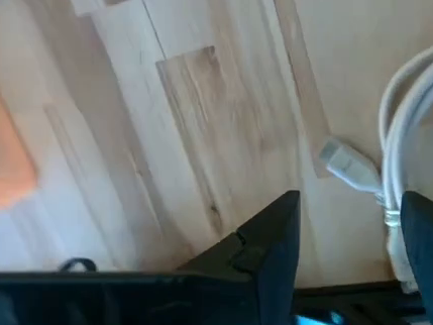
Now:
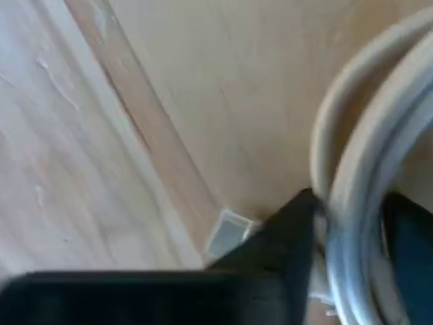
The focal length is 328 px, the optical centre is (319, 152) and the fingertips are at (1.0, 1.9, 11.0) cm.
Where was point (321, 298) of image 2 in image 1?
[375, 192]
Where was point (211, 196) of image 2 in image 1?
[328, 129]
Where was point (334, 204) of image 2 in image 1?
[389, 138]
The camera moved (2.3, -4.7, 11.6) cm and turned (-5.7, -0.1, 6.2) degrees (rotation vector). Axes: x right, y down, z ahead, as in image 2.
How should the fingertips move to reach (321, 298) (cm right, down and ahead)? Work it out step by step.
Same point in image 1: (375, 192)
Lens distortion: small
With the camera's turn undone = (375, 192) rotated by (5.7, 0.1, -6.2) degrees = (377, 153)
Shift in y = 153 - 298 = -145 px
Pixels from centre = 153 - 152 = 1 px
Depth = (focal length * move down - pixels from centre * move ahead) / shift = (328 * (-4.7) - 1 * 11.6) / (-145) = (-1541.6 - 11.6) / (-145) = -1553.2 / (-145) = 10.7 cm
Right of the camera = (x - centre x) * depth / focal length = (321 - 319) * 10.7 / 328 = 0.1 cm
Down from the camera = (y - centre y) * depth / focal length = (298 - 152) * 10.7 / 328 = 4.8 cm
Offset = (right, down, depth) - fingertips = (0.1, 4.8, 10.7) - (1.0, 1.9, 11.0) = (-0.9, 2.9, -0.3) cm
If I closed now, would that point be between the fingertips? no
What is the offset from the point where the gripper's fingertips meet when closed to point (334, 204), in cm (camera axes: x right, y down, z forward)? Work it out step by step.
Same point in image 1: (389, 138)
Lens distortion: small
With the camera's turn undone = (389, 138) rotated by (5.7, 0.1, -6.2) degrees = (387, 97)
Shift in y = 97 - 204 = -107 px
Pixels from centre = 97 - 152 = -55 px
Depth = (focal length * move down - pixels from centre * move ahead) / shift = (328 * (-4.7) - (-55) * 11.6) / (-107) = (-1541.6 - (-638)) / (-107) = -903.6 / (-107) = 8.4 cm
Right of the camera = (x - centre x) * depth / focal length = (334 - 319) * 8.4 / 328 = 0.4 cm
Down from the camera = (y - centre y) * depth / focal length = (204 - 152) * 8.4 / 328 = 1.3 cm
Offset = (right, down, depth) - fingertips = (0.4, 1.3, 8.4) - (1.0, 1.9, 11.0) = (-0.6, -0.6, -2.6) cm
If I closed now, would that point be between the fingertips? maybe
